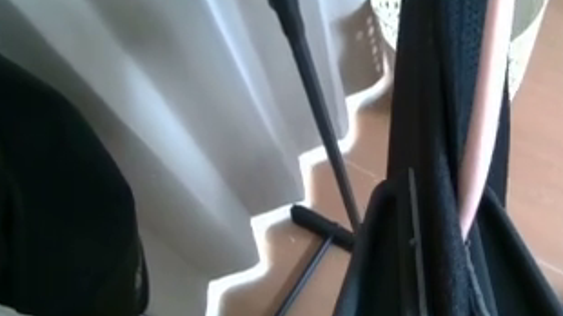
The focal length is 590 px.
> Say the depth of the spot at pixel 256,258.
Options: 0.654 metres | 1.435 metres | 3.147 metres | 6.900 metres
1.435 metres
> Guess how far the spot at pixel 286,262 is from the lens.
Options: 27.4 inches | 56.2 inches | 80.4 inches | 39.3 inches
56.2 inches
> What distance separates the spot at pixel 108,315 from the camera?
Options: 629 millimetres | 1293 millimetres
629 millimetres
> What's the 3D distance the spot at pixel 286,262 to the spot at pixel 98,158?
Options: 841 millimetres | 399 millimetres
841 millimetres
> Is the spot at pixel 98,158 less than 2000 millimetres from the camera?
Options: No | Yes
Yes
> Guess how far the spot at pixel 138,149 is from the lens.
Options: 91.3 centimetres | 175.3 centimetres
91.3 centimetres
